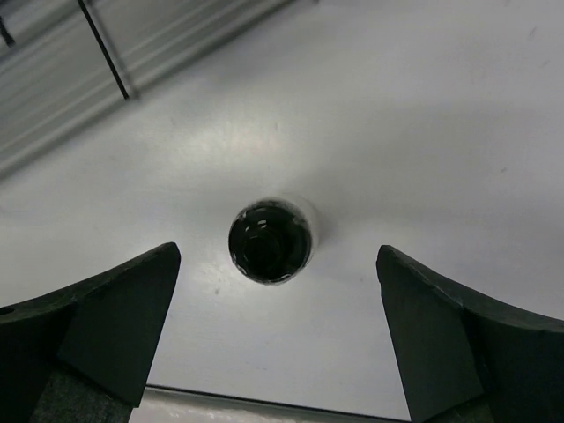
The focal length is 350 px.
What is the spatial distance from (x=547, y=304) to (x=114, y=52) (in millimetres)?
467

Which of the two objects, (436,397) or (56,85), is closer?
(436,397)

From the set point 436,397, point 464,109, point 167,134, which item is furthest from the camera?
point 167,134

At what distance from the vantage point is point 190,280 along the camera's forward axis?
1.127ft

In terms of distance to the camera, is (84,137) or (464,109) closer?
(464,109)

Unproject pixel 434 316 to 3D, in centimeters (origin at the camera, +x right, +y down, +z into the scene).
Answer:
(3.7, 2.7, 8.8)

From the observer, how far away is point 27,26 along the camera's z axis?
340 millimetres

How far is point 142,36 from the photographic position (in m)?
0.329

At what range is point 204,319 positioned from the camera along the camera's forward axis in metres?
0.345

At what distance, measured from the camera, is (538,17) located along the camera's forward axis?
29.0 cm

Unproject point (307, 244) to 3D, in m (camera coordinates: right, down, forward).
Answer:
(0.011, 0.021, 0.209)

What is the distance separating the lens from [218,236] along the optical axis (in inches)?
13.26

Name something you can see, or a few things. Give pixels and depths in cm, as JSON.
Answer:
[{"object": "black-lidded jar", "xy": [270, 244], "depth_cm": 19.5}]

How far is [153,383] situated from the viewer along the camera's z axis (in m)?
0.358

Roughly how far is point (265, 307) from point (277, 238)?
0.162 metres

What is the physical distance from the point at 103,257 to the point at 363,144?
0.923ft

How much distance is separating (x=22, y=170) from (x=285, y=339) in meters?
0.320

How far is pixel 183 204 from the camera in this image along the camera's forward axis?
1.110ft
